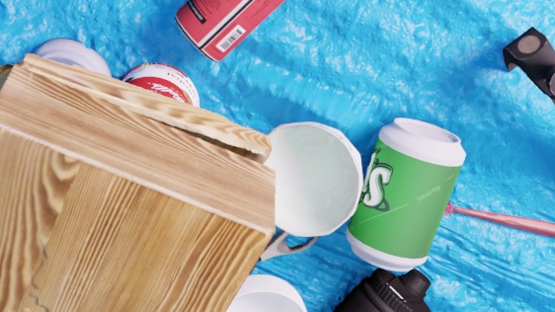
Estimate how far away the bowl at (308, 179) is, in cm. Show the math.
Edges: (314, 122), (314, 237)
Physical size ≈ 11.6 cm
Apparent size = 237 − 122 = 115 px
Focal length ≈ 910 px
Distance = focal length × physical size / apparent size = 910 × 11.6 / 115 = 91.8 cm
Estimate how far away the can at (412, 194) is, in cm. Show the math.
Edges: (429, 124), (380, 268)
Physical size ≈ 15.4 cm
Apparent size = √((429 − 380)² + (268 − 124)²) = 152 px
Distance = focal length × physical size / apparent size = 910 × 15.4 / 152 = 92.2 cm
